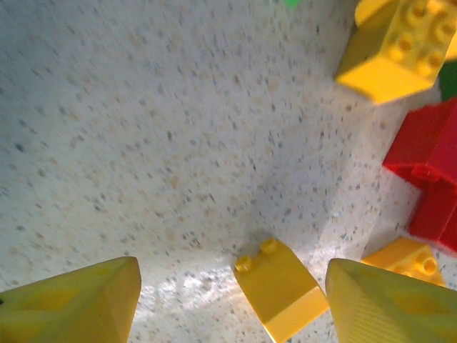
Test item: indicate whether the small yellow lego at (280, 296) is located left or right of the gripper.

right

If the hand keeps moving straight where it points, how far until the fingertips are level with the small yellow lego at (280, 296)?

~2.1 cm

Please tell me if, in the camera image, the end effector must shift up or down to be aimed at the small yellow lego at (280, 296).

down

